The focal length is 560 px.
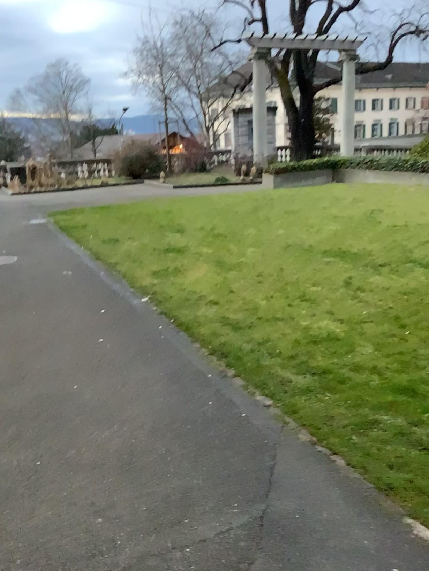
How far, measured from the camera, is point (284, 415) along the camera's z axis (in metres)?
3.09

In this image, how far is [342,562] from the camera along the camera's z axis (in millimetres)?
2000

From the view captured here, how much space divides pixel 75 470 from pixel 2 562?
1.96 ft

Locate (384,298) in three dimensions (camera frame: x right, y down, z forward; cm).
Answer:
(146, 11, 481)

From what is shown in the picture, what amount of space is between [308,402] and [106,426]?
114cm

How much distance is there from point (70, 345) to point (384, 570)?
3.02 metres

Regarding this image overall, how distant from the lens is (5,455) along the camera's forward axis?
2.82 meters

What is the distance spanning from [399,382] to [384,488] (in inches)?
42.1

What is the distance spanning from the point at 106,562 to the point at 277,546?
0.63 m

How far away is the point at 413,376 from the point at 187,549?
6.22ft

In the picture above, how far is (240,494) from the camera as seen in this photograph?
242cm

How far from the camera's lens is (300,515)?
2254 mm

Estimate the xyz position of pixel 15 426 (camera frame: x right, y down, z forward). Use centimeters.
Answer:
(-111, 79, 311)

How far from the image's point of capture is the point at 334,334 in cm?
412

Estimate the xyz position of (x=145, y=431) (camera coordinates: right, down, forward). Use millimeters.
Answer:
(-366, 784, 2992)

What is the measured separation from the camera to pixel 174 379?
3.68 metres

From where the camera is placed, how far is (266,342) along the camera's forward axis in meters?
4.13

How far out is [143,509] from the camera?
7.70ft
